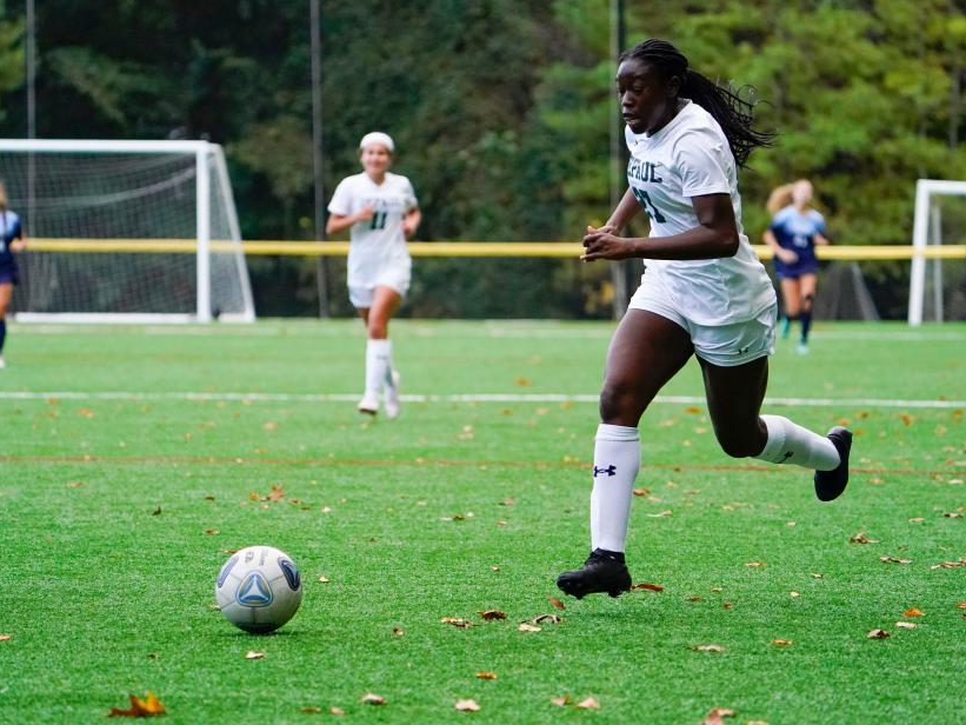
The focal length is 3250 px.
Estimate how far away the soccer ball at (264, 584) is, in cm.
1004.7
